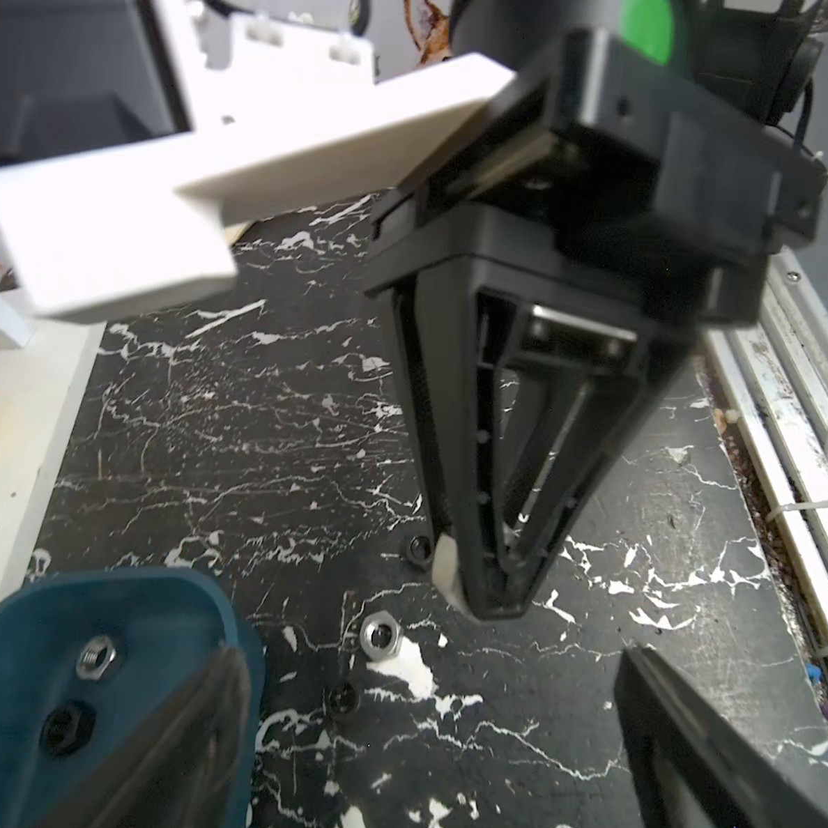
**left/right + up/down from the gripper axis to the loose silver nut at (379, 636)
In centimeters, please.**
left: 3.3 centimeters / down: 15.8 centimeters

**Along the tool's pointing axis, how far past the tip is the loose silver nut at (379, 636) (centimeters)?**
13.3 centimeters

